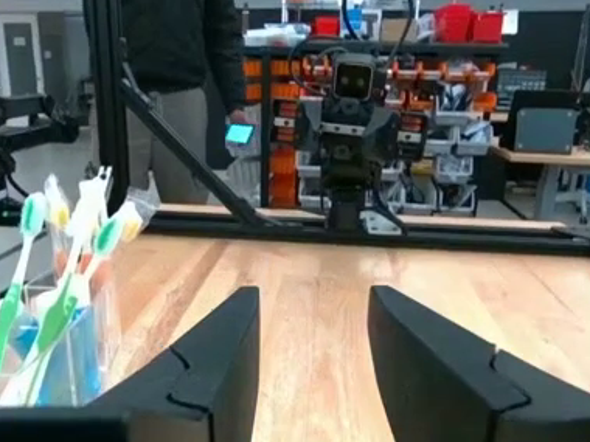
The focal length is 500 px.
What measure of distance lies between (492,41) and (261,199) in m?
1.426

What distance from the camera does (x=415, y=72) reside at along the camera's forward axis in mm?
2234

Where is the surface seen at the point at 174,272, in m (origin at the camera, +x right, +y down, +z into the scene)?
(-0.156, 0.066, 0.642)

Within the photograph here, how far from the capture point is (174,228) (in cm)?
78.3

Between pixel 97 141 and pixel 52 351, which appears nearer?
pixel 52 351

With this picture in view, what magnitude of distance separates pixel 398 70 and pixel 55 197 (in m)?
2.115

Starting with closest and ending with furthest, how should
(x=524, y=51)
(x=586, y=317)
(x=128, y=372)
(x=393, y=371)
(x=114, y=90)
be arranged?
(x=393, y=371) < (x=128, y=372) < (x=586, y=317) < (x=114, y=90) < (x=524, y=51)

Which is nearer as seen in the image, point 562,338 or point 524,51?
point 562,338

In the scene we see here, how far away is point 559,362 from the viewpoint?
0.471m

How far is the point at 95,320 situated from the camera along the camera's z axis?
370 mm

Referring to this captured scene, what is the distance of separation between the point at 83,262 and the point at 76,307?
0.031 metres

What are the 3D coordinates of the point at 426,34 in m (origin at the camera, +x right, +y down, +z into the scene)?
(0.572, -0.820, 2.246)

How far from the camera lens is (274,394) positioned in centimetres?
40.8

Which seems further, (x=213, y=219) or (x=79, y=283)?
(x=213, y=219)

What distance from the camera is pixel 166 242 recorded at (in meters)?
0.755

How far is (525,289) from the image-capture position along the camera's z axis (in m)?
0.625

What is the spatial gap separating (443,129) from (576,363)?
1919 mm

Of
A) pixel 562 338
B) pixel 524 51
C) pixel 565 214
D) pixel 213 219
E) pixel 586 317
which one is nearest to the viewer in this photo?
pixel 562 338

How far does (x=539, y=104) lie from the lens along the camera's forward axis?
7.199ft

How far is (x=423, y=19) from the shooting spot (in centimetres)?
226.8

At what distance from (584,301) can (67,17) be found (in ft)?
17.477

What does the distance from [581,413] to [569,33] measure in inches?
214.03

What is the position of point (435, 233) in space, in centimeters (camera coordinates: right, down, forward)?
(21.3, 1.9, 78.5)
